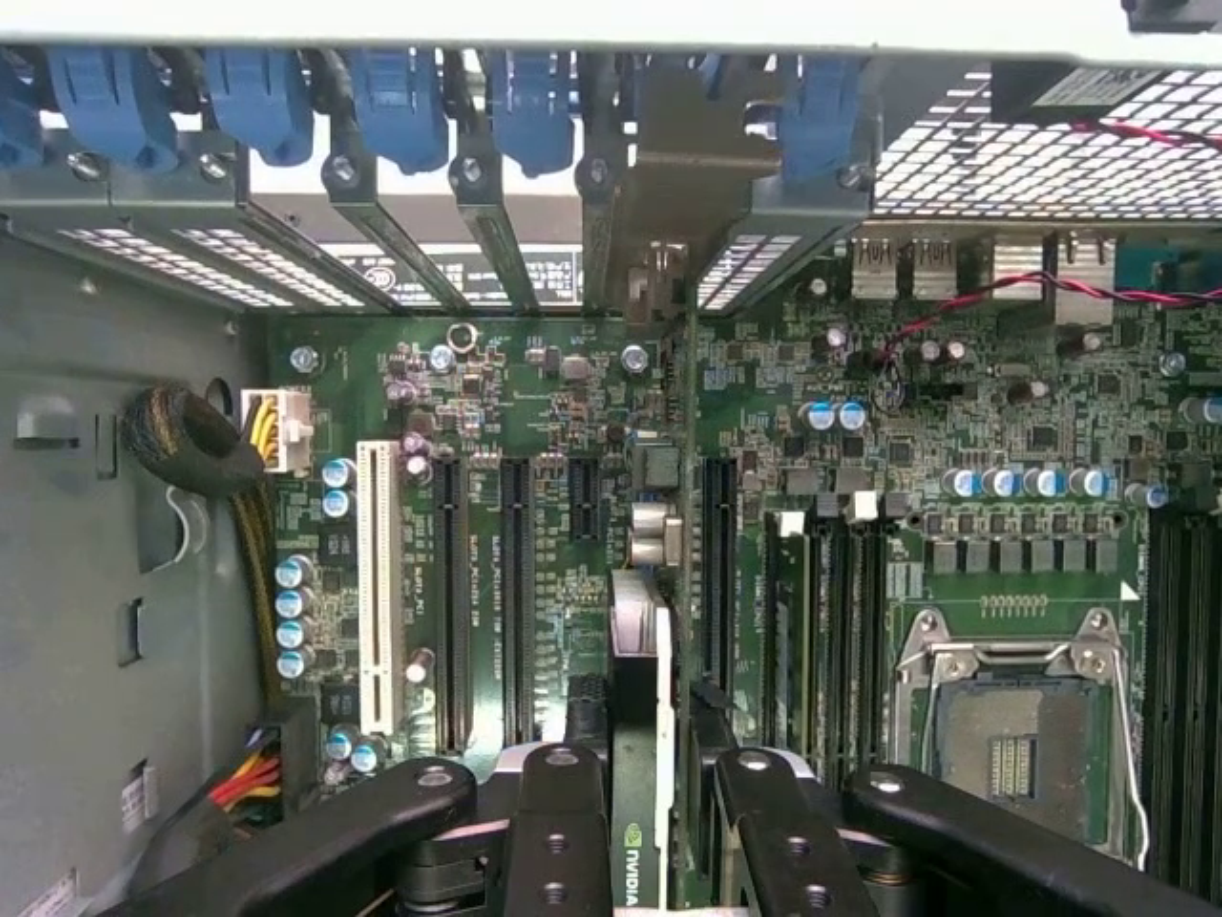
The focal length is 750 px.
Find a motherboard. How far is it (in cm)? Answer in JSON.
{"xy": [917, 421], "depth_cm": 23.4}
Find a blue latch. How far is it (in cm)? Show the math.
Location: (401, 96)
Opposite edges: (360, 116), (440, 101)
Apparent span = √((440 - 360)² + (116 - 101)²) = 81 px
True span ≈ 1.2 cm
Distance from the camera = focal length · true span / apparent span = 750 · 1.2 / 81 = 11.1 cm
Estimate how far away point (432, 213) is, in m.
0.131
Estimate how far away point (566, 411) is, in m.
0.231
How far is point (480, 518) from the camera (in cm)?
23.1
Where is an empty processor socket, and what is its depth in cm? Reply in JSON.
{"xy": [1022, 736], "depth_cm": 23.8}
